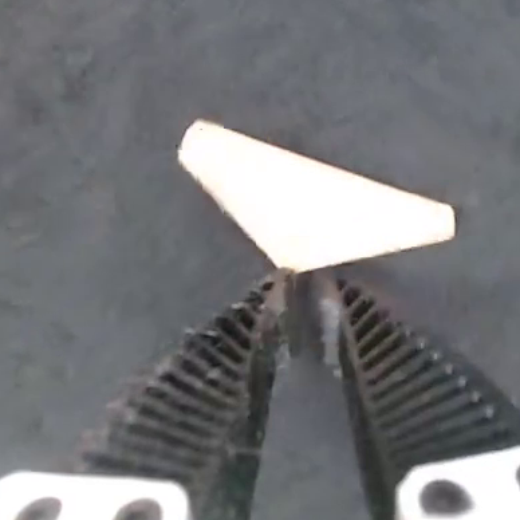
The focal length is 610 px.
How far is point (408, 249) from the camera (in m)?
0.128
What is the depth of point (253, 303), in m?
0.117
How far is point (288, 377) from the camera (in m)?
0.142
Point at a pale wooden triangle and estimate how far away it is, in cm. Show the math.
Pixel: (312, 212)
Endpoints: (289, 270), (326, 163)
Size in the image = √((326 - 289)² + (270 - 163)²) = 113 px
Real size ≈ 2.3 cm
Depth = focal length × real size / size in the image = 610 × 2.3 / 113 = 12.4 cm
